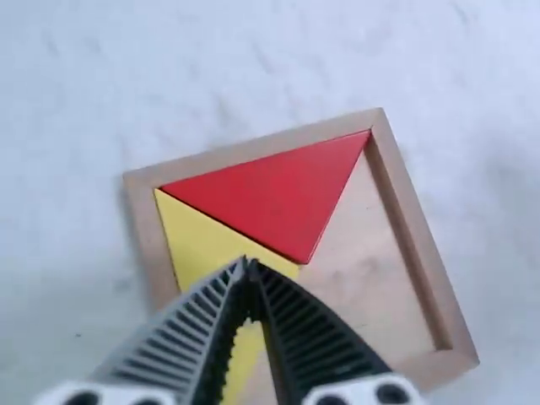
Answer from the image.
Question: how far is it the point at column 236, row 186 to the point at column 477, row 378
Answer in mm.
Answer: 128 mm.

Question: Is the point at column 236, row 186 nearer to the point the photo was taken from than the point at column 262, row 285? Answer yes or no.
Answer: No.

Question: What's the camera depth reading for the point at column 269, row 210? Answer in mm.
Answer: 152 mm.

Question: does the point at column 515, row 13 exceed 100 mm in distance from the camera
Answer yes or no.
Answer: Yes.

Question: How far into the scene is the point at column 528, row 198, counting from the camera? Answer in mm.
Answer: 181 mm.

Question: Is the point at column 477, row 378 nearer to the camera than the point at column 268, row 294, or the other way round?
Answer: The point at column 268, row 294.

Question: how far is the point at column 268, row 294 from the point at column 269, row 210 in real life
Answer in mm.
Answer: 50 mm.

